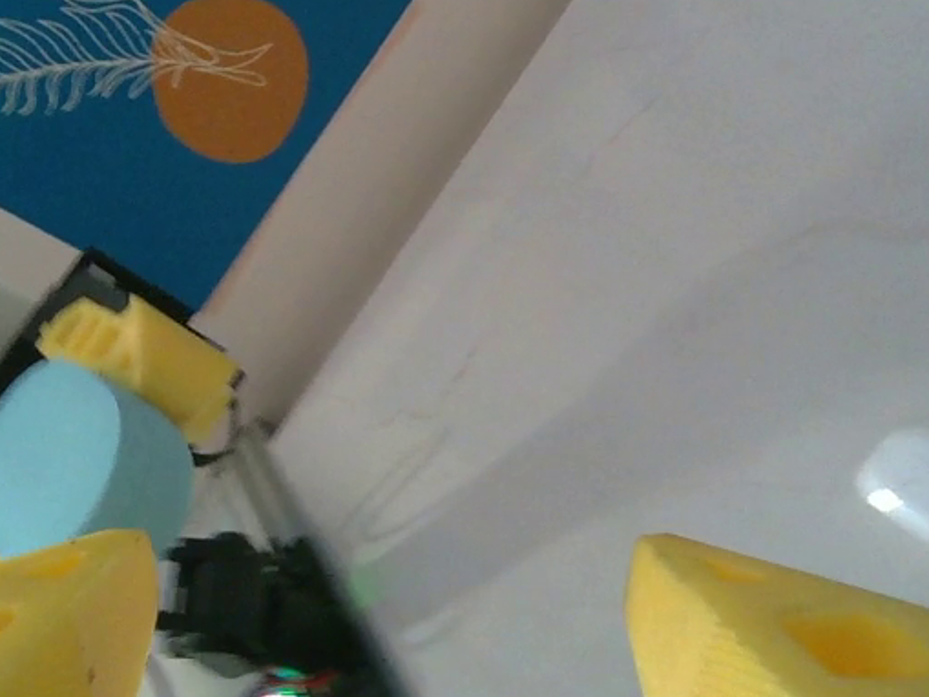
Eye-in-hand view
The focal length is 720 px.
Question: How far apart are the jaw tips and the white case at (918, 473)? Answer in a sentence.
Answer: Distance from the claw tips to the white case is estimated at 361 mm.

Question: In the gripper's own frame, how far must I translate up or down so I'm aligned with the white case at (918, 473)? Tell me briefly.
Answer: Shift 152 mm down.

